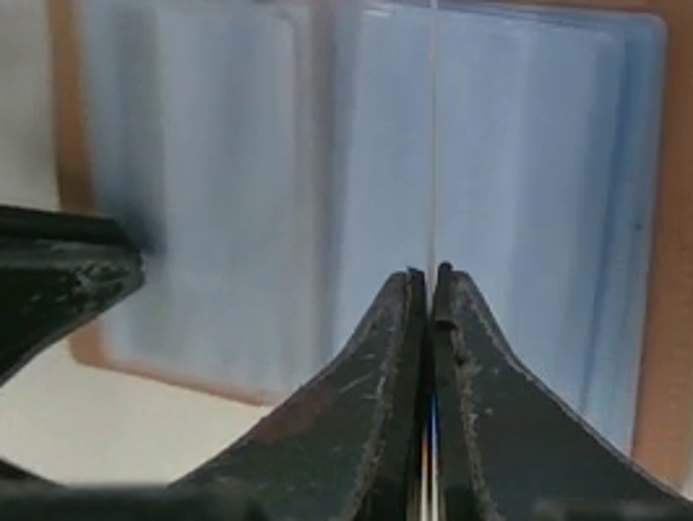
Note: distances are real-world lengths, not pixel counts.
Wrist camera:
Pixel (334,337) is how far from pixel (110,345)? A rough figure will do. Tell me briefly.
Roughly 67mm in a straight line.

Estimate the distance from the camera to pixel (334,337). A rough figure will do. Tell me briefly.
Roughly 234mm from the viewpoint.

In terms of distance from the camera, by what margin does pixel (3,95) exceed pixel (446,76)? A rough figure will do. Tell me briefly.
66mm more distance.

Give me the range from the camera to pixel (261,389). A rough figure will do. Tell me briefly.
I'd say 249mm.

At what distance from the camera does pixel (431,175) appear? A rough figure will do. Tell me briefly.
The depth is 212mm.

